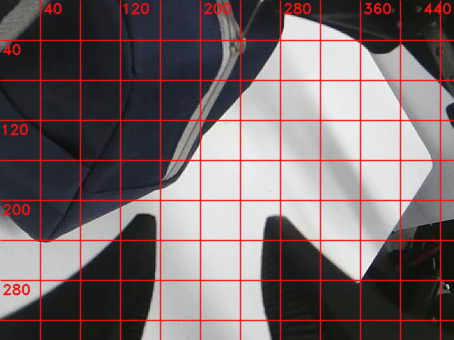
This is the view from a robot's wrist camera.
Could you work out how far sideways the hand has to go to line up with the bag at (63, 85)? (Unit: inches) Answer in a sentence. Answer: To line the gripper up with the bag at (63, 85), it needs to move 2.8 in left.
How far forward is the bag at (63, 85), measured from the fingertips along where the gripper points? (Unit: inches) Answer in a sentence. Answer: To be level with the bag at (63, 85), the gripper must still advance 3.8 in.
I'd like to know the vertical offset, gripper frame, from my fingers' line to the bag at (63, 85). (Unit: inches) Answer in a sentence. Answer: From the hand camera's perspective, the bag at (63, 85) is offset from the gripper centerline by 1.1 in up.
